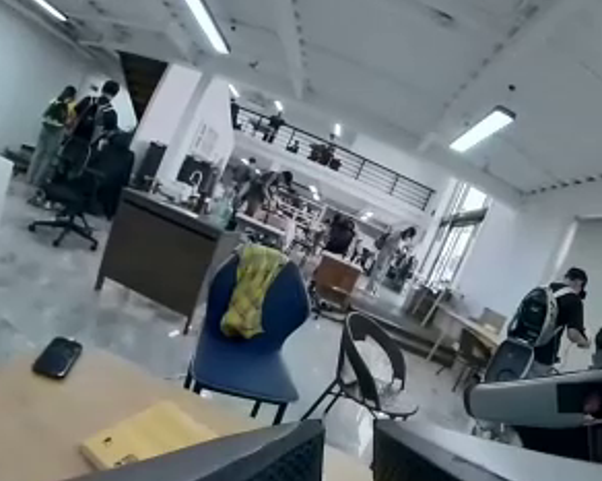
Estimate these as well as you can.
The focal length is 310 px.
Operator: Assess if pixel 561,407 is at a larger distance from the camera than the book seen at 149,440. Reply YES or NO.
Robot: NO
Operator: Estimate how far pixel 246,50 lies from the book seen at 149,440 in the physical scene. Use feet. Round it.
Robot: ~16 ft
Operator: depth of pixel 302,44
Use feet. Round it.
Robot: Its depth is about 11 ft.
Operator: What's the depth to pixel 555,228 (feet)? Round it.
Robot: It's 11 ft away.
Operator: Relative to the camera, is pixel 161,285 farther off than pixel 246,50? Reply YES or NO.
Robot: NO
Operator: In the actual world, pixel 555,228 is how far from pixel 302,44 (feet)? Round it.
Robot: Looks like 13 ft.
